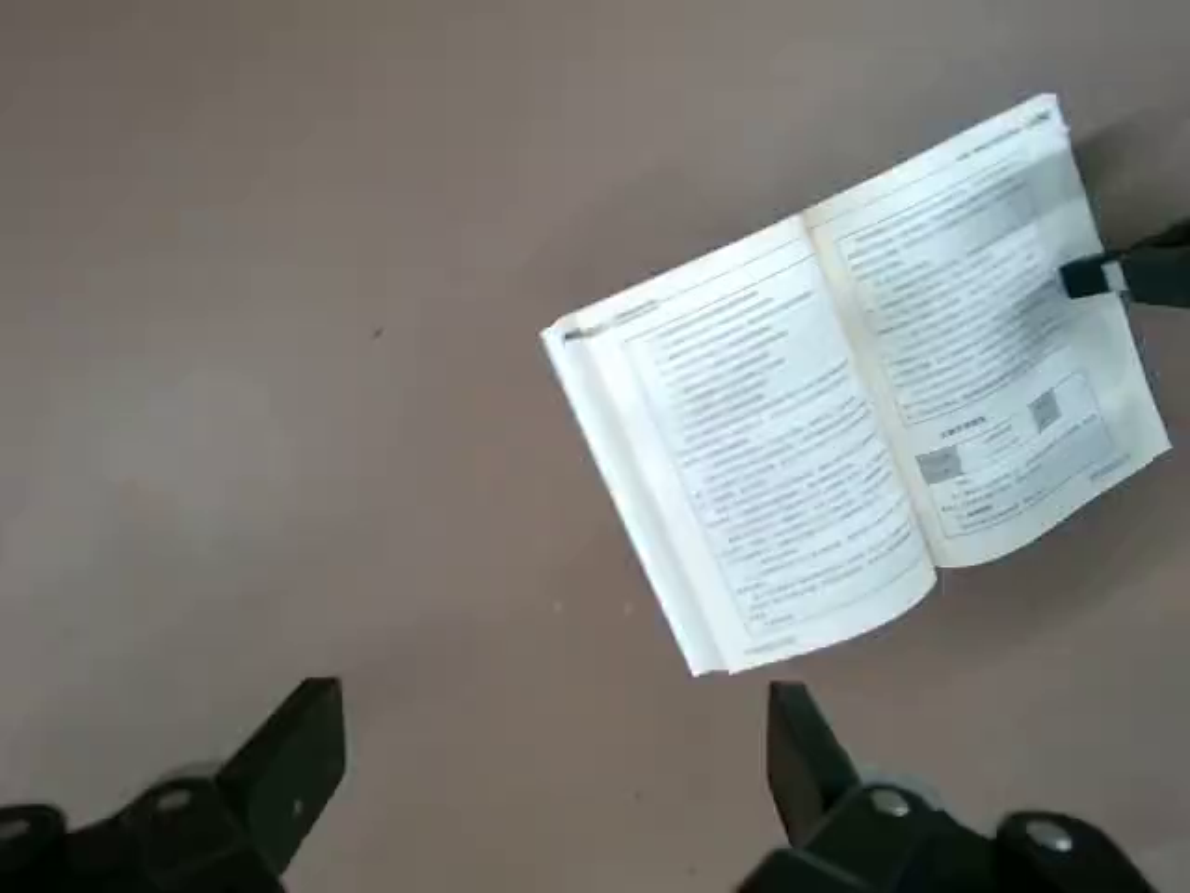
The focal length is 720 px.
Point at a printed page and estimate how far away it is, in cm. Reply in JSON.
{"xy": [1010, 386], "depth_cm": 42.4}
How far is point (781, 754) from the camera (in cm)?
13.0
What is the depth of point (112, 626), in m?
0.42
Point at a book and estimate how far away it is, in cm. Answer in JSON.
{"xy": [865, 399], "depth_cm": 41.9}
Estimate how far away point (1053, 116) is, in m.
0.41
